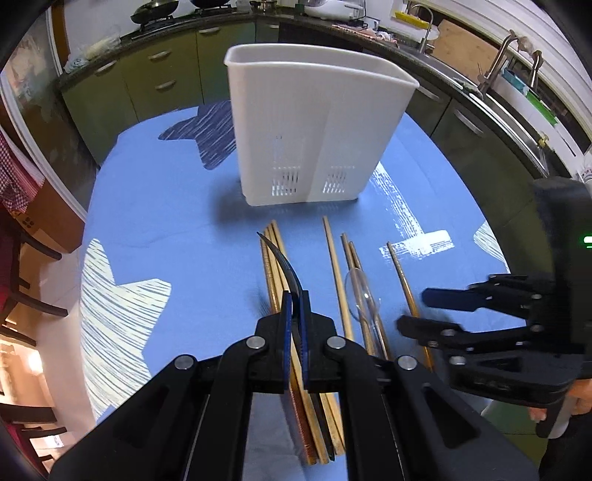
**Tell me if the table at (155,191) is farther away than the white utensil holder at (314,136).
[a] Yes [b] No**
[a]

**Calculate the distance from the spot at pixel (218,372) to the white utensil holder at (314,136).
[a] 327 mm [b] 83 mm [c] 650 mm [d] 165 mm**
[d]

**distance from camera to the spot at pixel (184,223)?
[a] 133 mm [b] 224 mm**
[b]

**Need depth of the spot at pixel (350,362) from the camera.
[a] 69 mm [b] 34 mm [c] 139 mm [d] 280 mm**
[a]

**Looking at this photo, what's the depth of the spot at pixel (218,372)?
[a] 63 mm [b] 114 mm**
[a]

